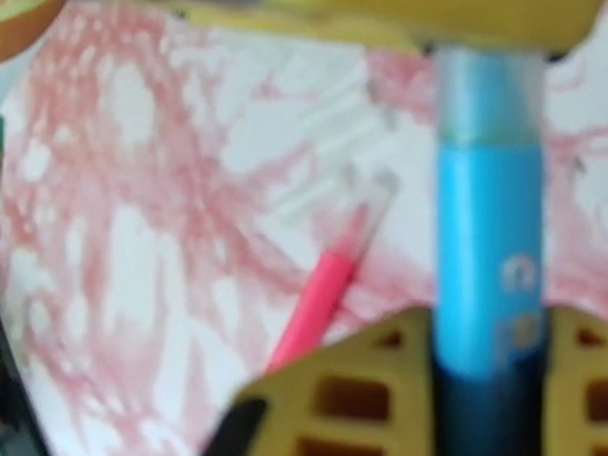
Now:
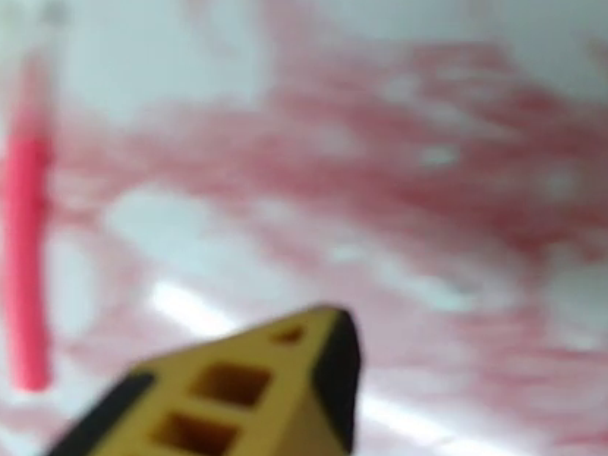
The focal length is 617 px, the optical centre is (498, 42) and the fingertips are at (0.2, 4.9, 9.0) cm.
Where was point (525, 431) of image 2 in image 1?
out of view
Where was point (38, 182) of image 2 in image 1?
[340, 292]
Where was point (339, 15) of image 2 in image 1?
[607, 228]
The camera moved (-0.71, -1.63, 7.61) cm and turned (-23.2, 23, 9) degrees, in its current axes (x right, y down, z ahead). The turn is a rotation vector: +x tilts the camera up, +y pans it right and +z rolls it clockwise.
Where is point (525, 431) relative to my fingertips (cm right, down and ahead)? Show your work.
Same point in image 1: out of view, so can't triangulate
Depth ≈ 14.3 cm
Right of the camera ≈ 0.8 cm
Down from the camera ≈ 10.8 cm
Offset = (right, down, depth) - fingertips = (0.8, 10.8, 14.3) - (0.2, 4.9, 9.0) = (0.6, 5.9, 5.3) cm
Would the fingertips close on that exact spot? no
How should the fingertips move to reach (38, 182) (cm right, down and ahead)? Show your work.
Same point in image 1: (340, 292)
Lens distortion: small
Without the rotation = (340, 292) rotated by (23.2, -23, -9) degrees = (86, 92)
Parallax in y = 92 - 182 = -90 px
Pixels from centre = 92 - 42 = 50 px
Depth = (focal length · move down - pixels from centre · move ahead) / parallax = (617 · (-1.63) - 50 · 7.61) / (-90) = (-1005.71 - 380.5) / (-90) = -1386.21 / (-90) = 15.4 cm
Right of the camera ≈ -15.3 cm
Down from the camera ≈ 4.7 cm
Offset = (right, down, depth) - fingertips = (-15.3, 4.7, 15.4) - (0.2, 4.9, 9.0) = (-15.5, -0.2, 6.4) cm
Would the fingertips close on that exact spot? no
